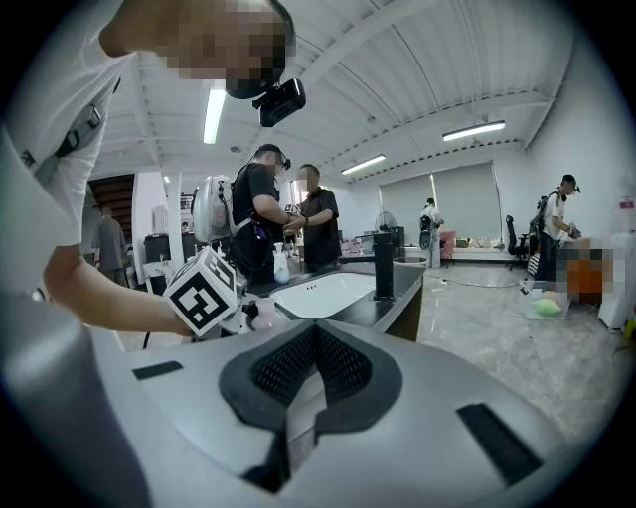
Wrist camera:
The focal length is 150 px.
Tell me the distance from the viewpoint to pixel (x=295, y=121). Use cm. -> Roughly 199 cm from the viewpoint.
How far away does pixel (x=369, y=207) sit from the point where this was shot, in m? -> Its depth is about 4.82 m.
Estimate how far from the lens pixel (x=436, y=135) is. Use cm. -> That's 214 cm.
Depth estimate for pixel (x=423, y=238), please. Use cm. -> Roughly 300 cm from the viewpoint.
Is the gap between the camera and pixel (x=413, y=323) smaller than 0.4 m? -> no
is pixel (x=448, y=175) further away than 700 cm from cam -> no
